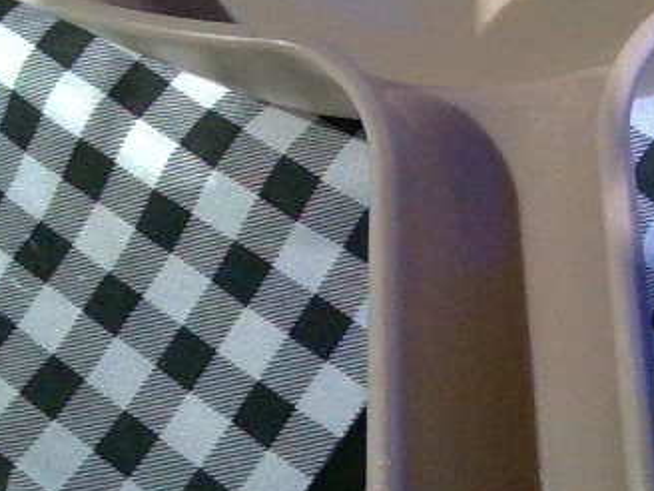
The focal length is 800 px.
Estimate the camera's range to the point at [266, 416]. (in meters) 0.165
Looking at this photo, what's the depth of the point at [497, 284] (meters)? 0.095
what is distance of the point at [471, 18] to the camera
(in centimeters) 16.4
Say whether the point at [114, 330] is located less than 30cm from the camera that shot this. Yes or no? yes
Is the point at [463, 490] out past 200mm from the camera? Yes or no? no
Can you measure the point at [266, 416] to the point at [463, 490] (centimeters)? 8.6
